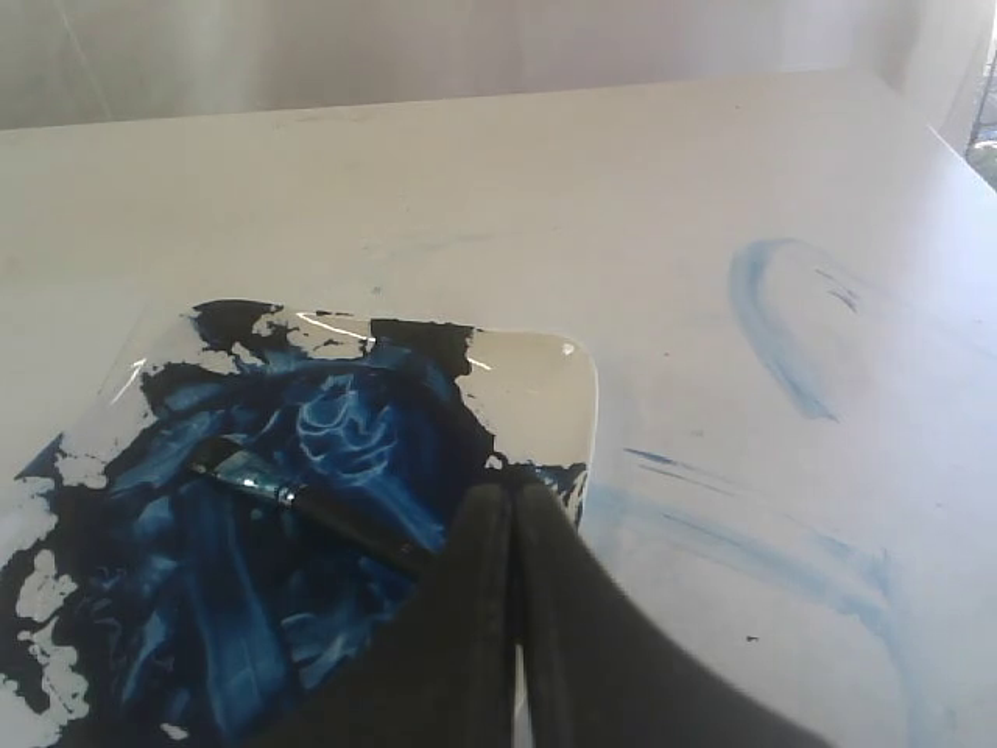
[INFO] the brush at (312,502) fingertip range: 21.0 centimetres
